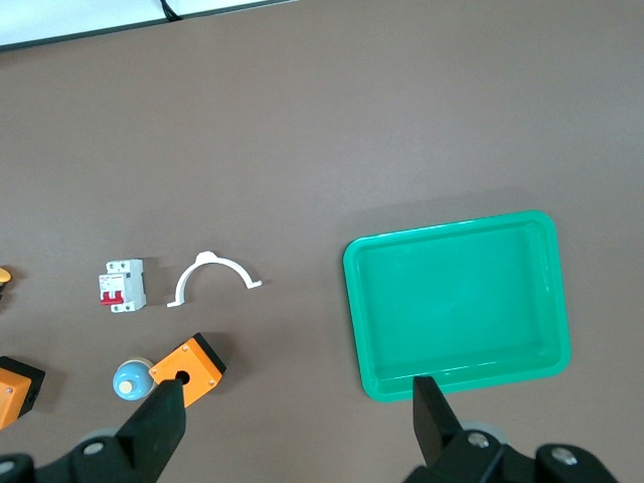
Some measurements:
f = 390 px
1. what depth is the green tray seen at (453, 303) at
Roughly 24.8 in
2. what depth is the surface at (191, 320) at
Roughly 24.8 in
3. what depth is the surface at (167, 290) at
Roughly 24.7 in
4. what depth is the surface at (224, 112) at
Roughly 24.1 in
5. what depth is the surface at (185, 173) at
Roughly 24.3 in
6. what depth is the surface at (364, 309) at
Roughly 24.7 in
